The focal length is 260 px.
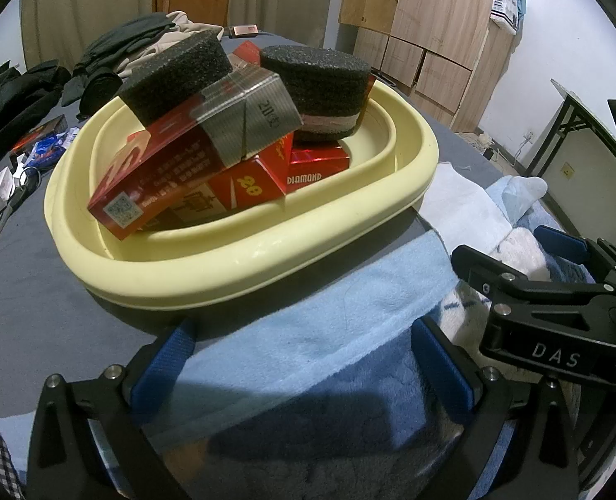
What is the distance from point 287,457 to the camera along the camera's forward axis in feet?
0.243

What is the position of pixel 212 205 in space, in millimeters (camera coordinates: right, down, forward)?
(-41, -19, 102)

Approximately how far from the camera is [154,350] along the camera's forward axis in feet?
0.239

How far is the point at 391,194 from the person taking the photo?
97mm

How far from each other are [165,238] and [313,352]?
2.98 inches

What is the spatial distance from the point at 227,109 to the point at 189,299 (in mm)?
62

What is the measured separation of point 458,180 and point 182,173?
6.69 inches

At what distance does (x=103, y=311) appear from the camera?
9.8cm

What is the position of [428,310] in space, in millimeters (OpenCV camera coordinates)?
(58, 29, 110)

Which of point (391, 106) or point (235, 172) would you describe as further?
point (391, 106)

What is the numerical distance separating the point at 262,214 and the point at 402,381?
93 millimetres

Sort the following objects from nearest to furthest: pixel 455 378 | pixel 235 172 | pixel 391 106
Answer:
1. pixel 455 378
2. pixel 235 172
3. pixel 391 106

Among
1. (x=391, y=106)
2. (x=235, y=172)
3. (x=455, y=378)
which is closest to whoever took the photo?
(x=455, y=378)

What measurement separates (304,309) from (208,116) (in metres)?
0.085

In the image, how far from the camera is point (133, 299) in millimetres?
71

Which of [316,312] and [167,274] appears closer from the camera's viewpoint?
[167,274]

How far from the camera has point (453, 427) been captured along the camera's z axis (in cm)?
7.9

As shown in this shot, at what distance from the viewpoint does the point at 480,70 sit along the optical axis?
92.2 centimetres

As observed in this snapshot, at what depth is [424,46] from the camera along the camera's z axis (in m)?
1.070

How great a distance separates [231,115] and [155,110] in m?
0.050

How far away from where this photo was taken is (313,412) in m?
0.086

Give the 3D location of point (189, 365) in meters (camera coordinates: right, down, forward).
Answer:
(-0.048, 0.048, 0.089)

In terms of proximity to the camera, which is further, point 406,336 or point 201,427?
point 406,336
